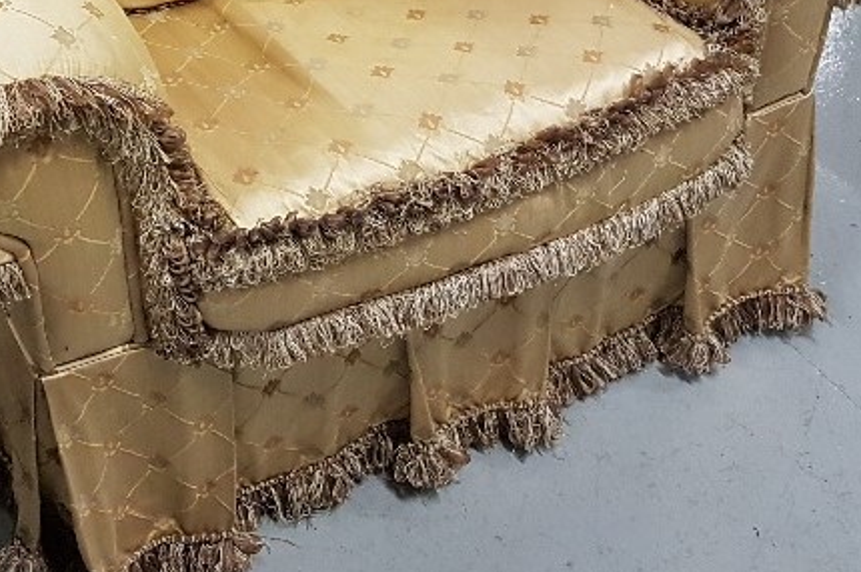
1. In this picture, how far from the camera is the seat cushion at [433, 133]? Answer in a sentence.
The estimated depth of the seat cushion at [433, 133] from the camera is 207.1 cm.
